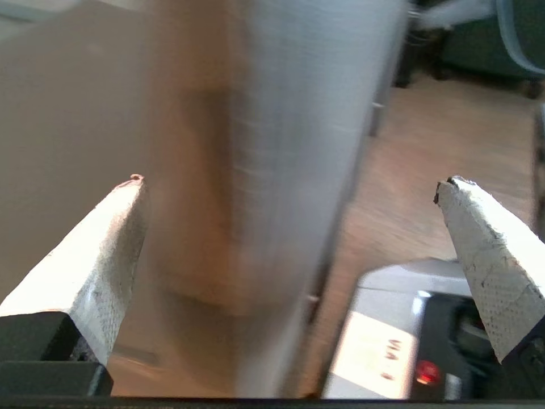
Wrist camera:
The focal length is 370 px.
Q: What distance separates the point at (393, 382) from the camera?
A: 505 mm.
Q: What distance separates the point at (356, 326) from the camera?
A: 563 mm.
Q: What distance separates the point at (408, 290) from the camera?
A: 607 mm.
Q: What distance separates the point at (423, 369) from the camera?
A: 507 mm.
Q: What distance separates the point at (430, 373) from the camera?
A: 503 mm.
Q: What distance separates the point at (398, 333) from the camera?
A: 557 mm.
